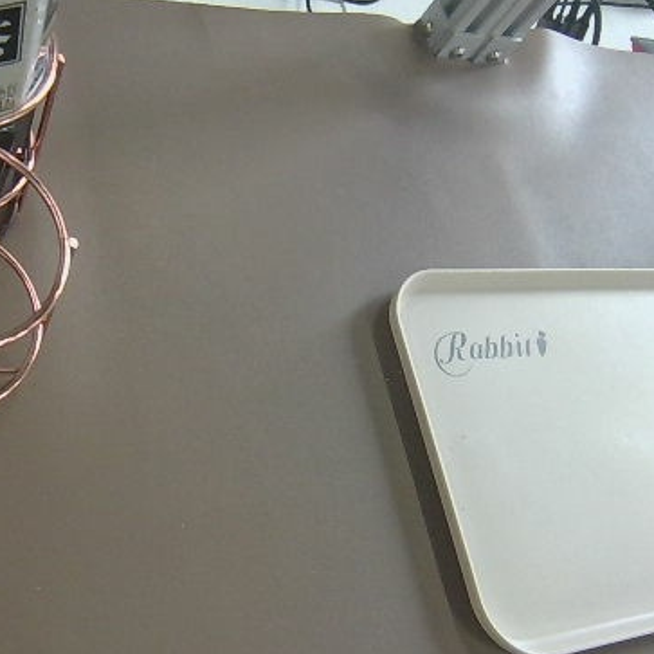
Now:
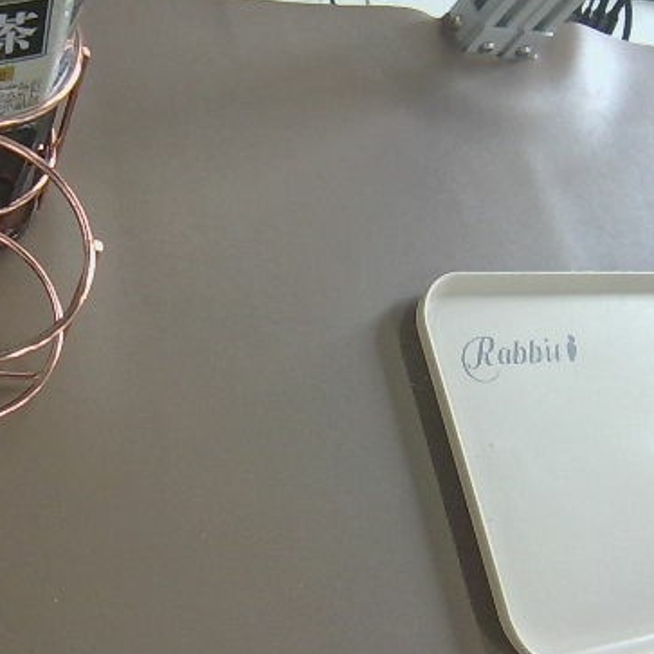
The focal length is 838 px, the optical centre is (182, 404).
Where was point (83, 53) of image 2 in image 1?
[58, 59]
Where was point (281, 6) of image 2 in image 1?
[258, 14]
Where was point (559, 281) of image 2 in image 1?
[529, 278]
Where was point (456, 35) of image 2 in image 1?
[427, 41]
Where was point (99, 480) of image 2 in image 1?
[80, 472]
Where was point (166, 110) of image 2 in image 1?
[144, 115]
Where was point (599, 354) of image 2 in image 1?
[568, 348]
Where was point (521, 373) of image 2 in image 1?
[492, 368]
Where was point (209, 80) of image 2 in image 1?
[186, 85]
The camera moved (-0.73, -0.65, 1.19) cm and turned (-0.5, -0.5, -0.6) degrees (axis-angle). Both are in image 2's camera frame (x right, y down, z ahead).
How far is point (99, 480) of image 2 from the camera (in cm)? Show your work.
Same point in image 1: (80, 472)
Lens distortion: small
With the camera's turn undone = (80, 472) rotated by (0.5, 0.5, 0.6) degrees = (87, 464)
Shift in y = 464 − 480 = -16 px
Pixels from centre = 464 − 404 = 60 px
Depth = (focal length × move down − pixels from centre × move ahead) ÷ shift = (838 × (-0.65) − 60 × 1.19) ÷ (-16) = (-544.7 − 71.4) ÷ (-16) = -616.1 ÷ (-16) = 38.5 cm
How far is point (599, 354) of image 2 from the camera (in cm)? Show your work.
Same point in image 1: (568, 348)
Lens distortion: small
With the camera's turn undone = (568, 348) rotated by (0.5, 0.5, 0.6) degrees = (578, 345)
Shift in x = 578 − 599 = -21 px
Pixels from centre = 578 − 182 = 396 px
Depth = (focal length × move right − pixels from centre × move ahead) ÷ shift = (838 × (-0.73) − 396 × 1.19) ÷ (-21) = (-611.74 − 471.24) ÷ (-21) = -1082.98 ÷ (-21) = 51.6 cm
